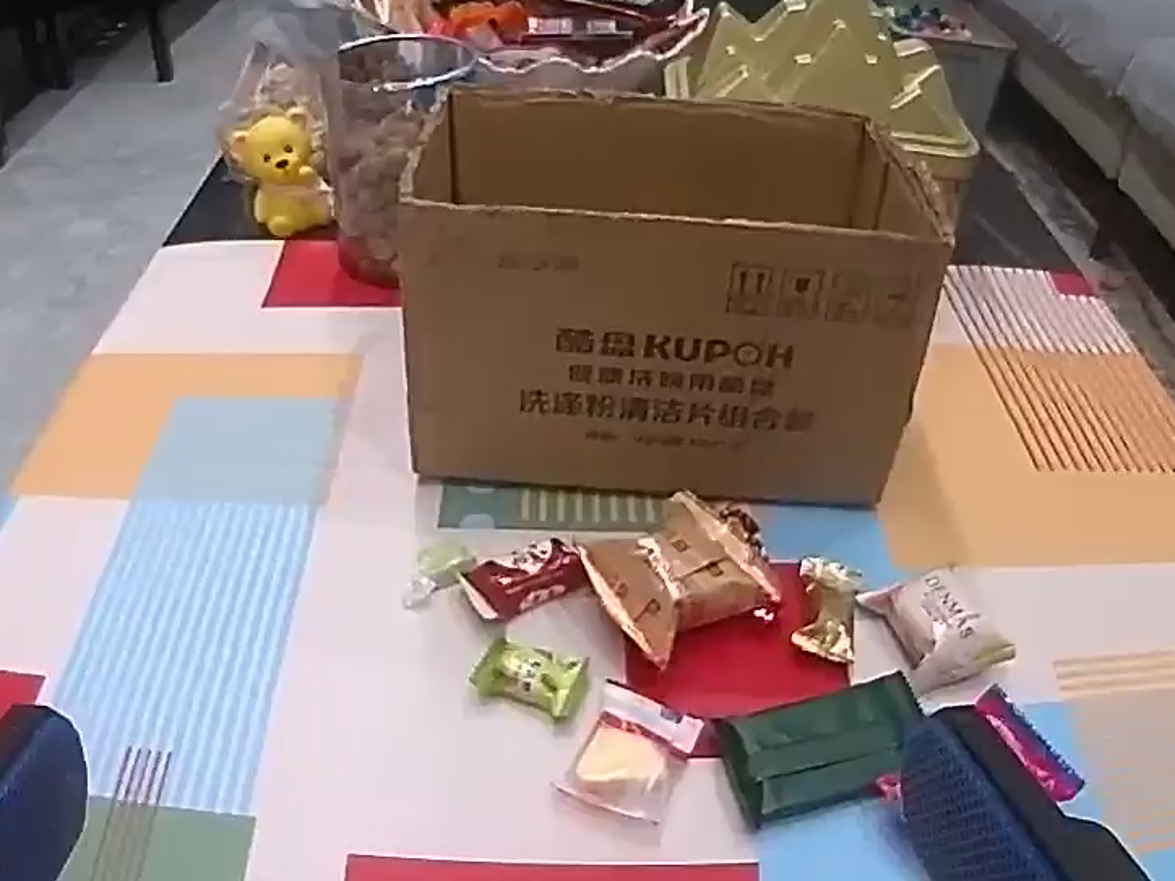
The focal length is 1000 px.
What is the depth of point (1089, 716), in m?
0.371
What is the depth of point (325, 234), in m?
0.686
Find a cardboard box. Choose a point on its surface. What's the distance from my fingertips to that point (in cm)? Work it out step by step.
Where the fingertips would meet: pixel (491, 689), depth ≈ 13.1 cm
Cardboard box: pixel (645, 289), depth ≈ 40.3 cm
Forward = object depth - fingertip depth = 40.3 - 13.1 = 27.2 cm
Right of the fingertips ≈ 6.2 cm
Down from the fingertips ≈ -9.2 cm
Straight-line distance = √(forward² + right² + down²) = √(27.2² + 6.2² + (-9.2)²) = 29.4 cm
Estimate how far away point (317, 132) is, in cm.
66.3
